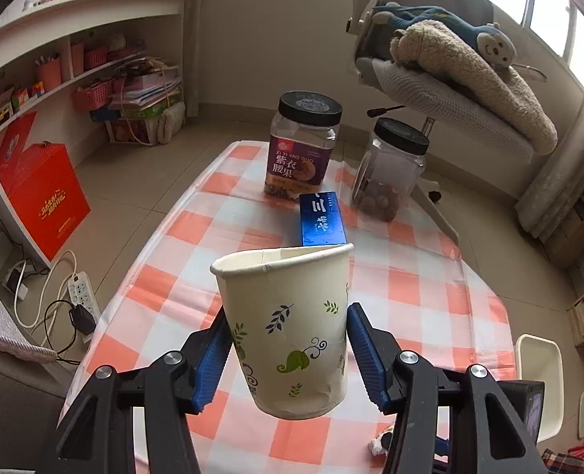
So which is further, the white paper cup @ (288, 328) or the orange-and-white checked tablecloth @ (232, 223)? the orange-and-white checked tablecloth
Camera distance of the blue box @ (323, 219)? 13.3 inches
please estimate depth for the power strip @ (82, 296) 18.1 inches
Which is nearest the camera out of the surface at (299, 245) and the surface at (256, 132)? the surface at (299, 245)
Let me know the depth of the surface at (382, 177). 14.7 inches
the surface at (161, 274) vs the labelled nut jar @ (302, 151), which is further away the labelled nut jar @ (302, 151)
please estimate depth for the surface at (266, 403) 3.8 inches
